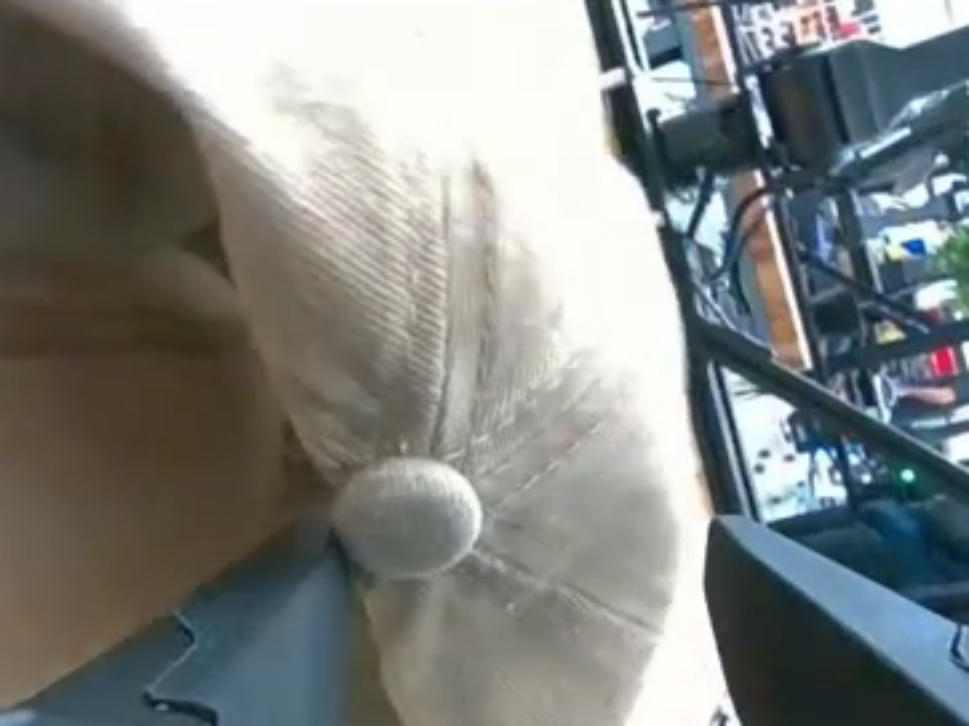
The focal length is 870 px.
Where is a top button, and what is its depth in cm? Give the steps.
Position in the image: (415, 513)
Endpoints: (386, 463), (431, 574)
Size in the image = √((431 − 386)² + (574 − 463)²) = 120 px
True size ≈ 1.4 cm
Depth = focal length × true size / size in the image = 870 × 1.4 / 120 = 10.2 cm
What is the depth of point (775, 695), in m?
0.089
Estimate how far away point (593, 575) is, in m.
0.112
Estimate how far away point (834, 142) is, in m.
0.583
